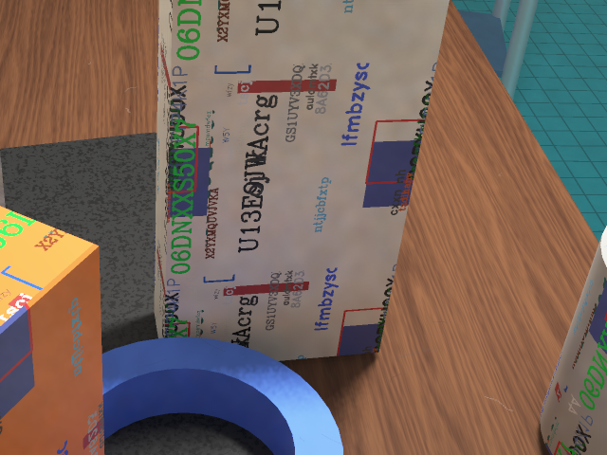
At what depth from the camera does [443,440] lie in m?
0.39

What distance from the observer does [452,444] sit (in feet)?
1.29

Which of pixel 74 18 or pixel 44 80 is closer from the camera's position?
pixel 44 80

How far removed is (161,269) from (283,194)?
61 mm

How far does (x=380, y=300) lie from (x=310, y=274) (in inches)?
1.39

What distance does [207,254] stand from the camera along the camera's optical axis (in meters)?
0.37

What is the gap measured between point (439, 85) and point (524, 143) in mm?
75

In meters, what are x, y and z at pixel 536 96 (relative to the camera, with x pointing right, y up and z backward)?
(0.441, 0.249, -1.911)

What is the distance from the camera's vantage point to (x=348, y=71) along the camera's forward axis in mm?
339

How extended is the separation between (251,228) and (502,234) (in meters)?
0.18

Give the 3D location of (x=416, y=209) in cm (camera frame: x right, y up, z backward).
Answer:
(5.8, 1.0, -51.9)

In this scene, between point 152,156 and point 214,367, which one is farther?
point 152,156

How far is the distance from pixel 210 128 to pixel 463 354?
0.536 feet

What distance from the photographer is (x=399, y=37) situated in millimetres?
335

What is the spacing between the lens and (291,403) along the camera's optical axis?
0.37m

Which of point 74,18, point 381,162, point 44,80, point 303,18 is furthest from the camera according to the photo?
point 74,18

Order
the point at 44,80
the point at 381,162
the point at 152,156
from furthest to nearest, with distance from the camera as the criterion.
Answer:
the point at 44,80, the point at 152,156, the point at 381,162

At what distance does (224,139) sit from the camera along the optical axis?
0.34 meters

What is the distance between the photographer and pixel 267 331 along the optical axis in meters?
0.40

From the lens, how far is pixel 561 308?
0.47 meters

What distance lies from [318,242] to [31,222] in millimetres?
176

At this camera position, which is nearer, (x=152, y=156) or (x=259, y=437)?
(x=259, y=437)

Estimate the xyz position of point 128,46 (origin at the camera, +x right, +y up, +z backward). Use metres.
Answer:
(-0.109, 0.112, -0.628)
